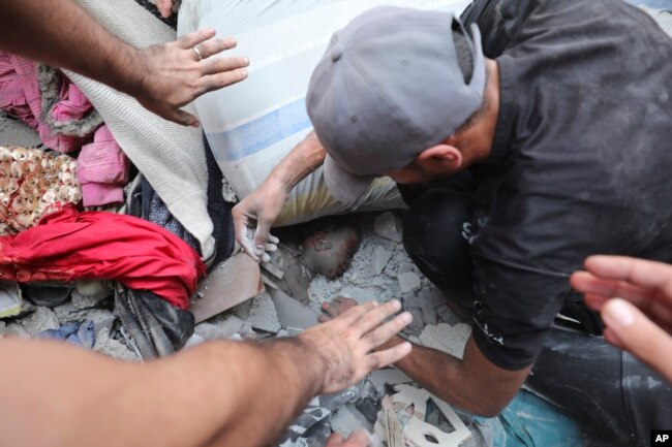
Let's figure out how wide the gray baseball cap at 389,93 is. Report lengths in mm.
Looks like 179 millimetres.
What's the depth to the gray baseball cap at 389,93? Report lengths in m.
It's 0.874 metres away.
